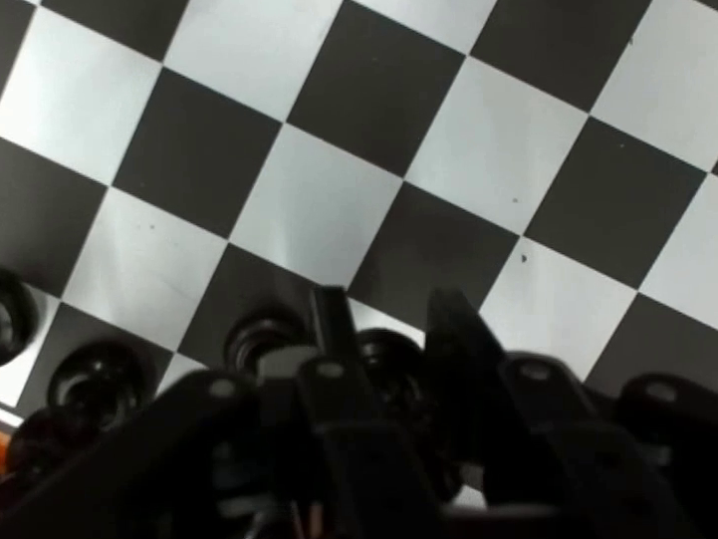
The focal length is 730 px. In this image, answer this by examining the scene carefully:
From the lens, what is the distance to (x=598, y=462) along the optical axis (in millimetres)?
100

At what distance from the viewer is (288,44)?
0.21m

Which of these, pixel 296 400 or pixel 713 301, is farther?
pixel 713 301

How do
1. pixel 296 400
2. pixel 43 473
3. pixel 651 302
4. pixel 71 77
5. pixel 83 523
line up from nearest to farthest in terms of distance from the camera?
pixel 83 523 → pixel 296 400 → pixel 43 473 → pixel 71 77 → pixel 651 302

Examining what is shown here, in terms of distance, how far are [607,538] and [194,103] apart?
16.5cm

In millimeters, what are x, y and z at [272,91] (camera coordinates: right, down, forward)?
(-26, -52, 212)

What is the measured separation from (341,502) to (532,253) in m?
0.15

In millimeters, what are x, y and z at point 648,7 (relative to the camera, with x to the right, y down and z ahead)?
(81, -74, 218)

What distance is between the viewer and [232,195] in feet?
0.71

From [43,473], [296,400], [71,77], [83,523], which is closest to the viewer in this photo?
[83,523]

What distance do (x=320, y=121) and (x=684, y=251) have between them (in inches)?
4.58

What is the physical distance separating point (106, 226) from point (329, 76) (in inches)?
3.18

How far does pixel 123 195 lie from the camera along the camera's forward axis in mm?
214

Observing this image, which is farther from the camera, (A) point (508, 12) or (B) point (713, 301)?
(B) point (713, 301)

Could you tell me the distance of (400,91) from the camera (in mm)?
216

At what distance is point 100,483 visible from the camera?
9.3 centimetres

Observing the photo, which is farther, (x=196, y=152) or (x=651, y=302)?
(x=651, y=302)

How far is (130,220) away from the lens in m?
0.22

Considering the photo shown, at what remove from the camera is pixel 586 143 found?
0.23 metres

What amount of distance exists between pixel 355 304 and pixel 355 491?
0.14 metres

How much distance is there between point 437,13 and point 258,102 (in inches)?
2.24

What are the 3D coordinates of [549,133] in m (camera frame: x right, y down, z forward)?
(0.055, -0.040, 0.223)

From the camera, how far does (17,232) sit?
213mm
